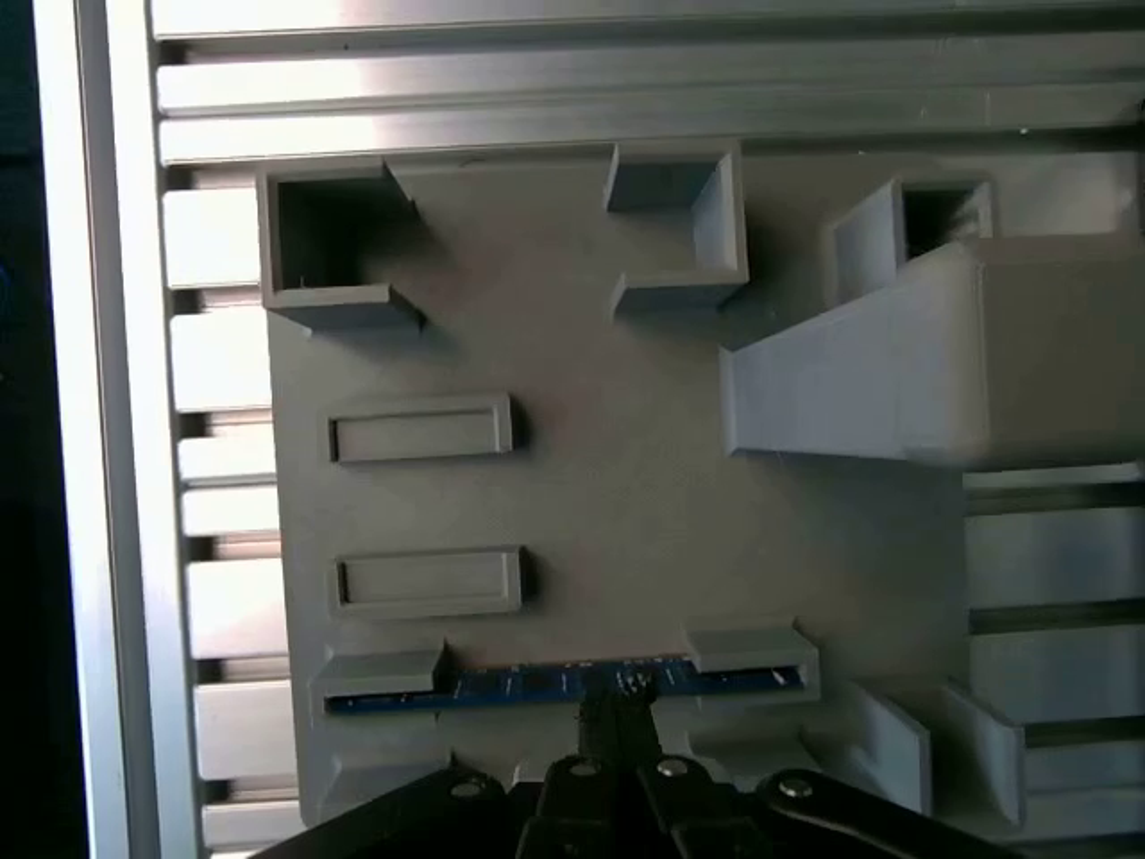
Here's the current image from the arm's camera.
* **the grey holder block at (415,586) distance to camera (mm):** 212
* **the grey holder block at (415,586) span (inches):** 2
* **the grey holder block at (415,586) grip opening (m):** 0.02
